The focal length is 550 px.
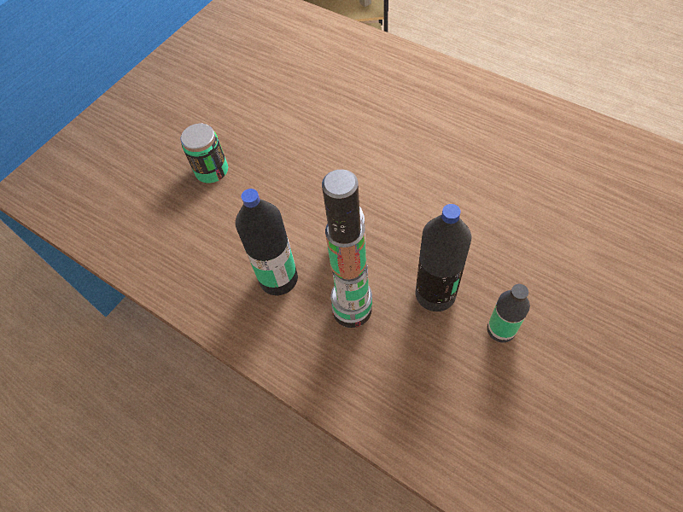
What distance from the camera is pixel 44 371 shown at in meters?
1.953

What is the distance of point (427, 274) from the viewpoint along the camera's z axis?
1051mm

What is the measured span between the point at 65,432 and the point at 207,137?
119.8 cm

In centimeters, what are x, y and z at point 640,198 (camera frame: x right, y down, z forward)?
(69.7, -13.4, 128.0)

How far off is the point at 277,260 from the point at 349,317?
187 mm

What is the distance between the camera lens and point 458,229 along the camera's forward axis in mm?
944

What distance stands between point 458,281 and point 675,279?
49.0cm

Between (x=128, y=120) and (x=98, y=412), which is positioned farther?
(x=98, y=412)

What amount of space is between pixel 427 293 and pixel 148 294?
2.034 feet

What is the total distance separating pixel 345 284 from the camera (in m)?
1.007

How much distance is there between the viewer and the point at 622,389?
106.3 centimetres

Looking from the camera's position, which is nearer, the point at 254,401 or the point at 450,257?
the point at 450,257

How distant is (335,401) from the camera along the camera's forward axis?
1.087m

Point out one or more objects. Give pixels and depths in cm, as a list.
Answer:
- jar (204, 153): 128.6 cm
- can (341, 206): 80.3 cm
- bottle (509, 314): 101.8 cm

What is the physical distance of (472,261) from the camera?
122.5cm

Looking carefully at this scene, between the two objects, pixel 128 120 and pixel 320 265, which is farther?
pixel 128 120

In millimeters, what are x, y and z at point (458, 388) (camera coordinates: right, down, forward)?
(232, 262, 1084)

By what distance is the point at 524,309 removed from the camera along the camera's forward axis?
3.319 ft
